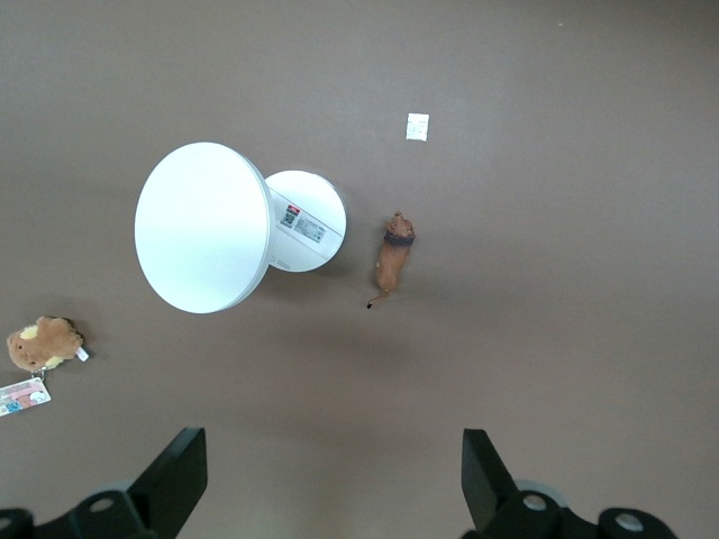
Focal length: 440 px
- does the spot at x=56, y=257 exceed 0.3 m in distance from the camera
- Yep
- Now determine: the spot at x=508, y=17 or the spot at x=584, y=446, which is farther from the camera?
- The spot at x=584, y=446
- Give the 3D distance separating the spot at x=508, y=17 and the spot at x=584, y=446. (in metres)
- 0.556 m
- What is the direct line distance between the spot at x=245, y=481 and the spot at x=107, y=439 in metres?
- 0.202 m
